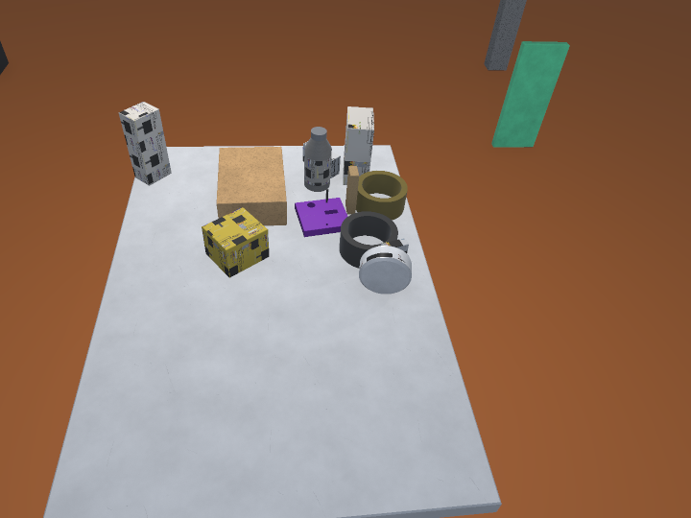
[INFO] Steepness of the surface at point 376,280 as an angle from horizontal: 90 deg
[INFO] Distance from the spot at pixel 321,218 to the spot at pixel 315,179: 101 millimeters
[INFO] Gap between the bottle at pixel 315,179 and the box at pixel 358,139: 27 millimeters
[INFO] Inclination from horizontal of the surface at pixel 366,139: 90 deg
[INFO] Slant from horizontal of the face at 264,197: 1 deg
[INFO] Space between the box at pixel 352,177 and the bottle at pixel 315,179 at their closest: 59 millimeters
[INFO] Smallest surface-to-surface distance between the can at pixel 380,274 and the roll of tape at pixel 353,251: 21 millimeters
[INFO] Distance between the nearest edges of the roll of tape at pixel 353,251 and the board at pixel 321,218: 7 millimeters
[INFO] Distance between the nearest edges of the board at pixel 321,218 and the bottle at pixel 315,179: 43 millimeters
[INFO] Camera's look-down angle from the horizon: 45 deg
